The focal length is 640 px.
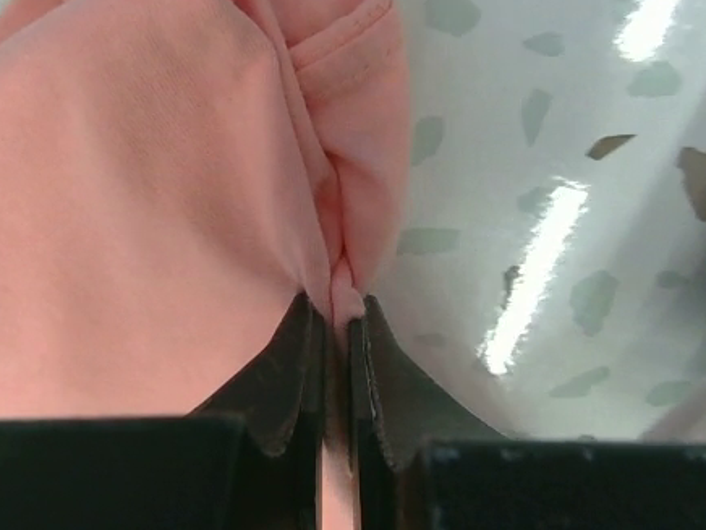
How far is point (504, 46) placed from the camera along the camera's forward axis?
0.140 m

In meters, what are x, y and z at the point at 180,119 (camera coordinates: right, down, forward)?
(-0.035, -0.030, 0.129)

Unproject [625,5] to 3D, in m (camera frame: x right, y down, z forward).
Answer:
(0.058, -0.055, 0.133)

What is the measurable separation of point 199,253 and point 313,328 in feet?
0.127

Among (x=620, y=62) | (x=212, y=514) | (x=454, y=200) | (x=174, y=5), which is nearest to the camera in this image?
(x=212, y=514)

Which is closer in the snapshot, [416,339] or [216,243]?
[216,243]

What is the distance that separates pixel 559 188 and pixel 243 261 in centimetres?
7.9

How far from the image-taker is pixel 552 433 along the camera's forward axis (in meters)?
0.034

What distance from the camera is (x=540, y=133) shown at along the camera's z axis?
0.150 metres

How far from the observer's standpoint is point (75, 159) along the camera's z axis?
0.136 metres

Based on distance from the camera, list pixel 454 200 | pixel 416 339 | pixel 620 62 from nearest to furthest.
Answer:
pixel 620 62, pixel 454 200, pixel 416 339

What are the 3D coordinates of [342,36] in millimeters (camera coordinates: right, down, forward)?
(-2, -44, 120)

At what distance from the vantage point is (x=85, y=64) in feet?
0.407

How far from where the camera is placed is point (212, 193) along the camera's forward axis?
0.136 metres

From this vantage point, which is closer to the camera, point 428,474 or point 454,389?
point 428,474

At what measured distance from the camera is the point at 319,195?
13.2 cm

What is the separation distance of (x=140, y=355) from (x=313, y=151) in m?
0.073

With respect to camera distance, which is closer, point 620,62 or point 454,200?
point 620,62

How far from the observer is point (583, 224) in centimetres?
16.2

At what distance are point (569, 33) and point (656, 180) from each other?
0.141 ft

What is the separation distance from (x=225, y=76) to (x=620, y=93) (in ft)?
0.289

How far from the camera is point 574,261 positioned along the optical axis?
0.167m

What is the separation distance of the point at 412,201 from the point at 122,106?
0.240 ft
